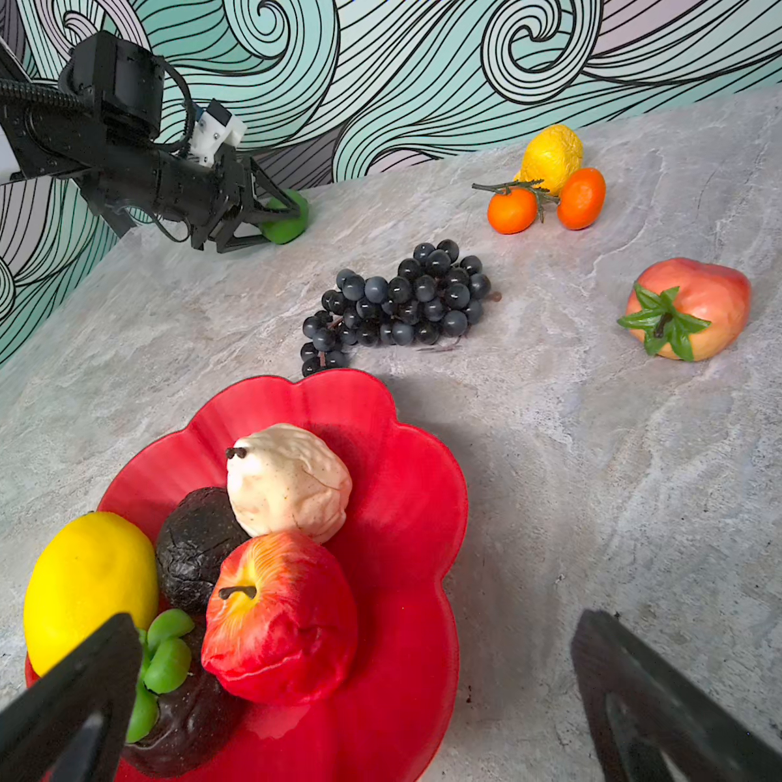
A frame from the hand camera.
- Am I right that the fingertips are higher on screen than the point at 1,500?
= no
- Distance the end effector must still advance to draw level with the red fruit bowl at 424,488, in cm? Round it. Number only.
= 13
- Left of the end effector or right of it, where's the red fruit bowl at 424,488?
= right
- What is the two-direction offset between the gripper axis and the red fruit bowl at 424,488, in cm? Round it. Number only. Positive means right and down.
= (4, 6)
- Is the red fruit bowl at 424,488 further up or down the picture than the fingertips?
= up
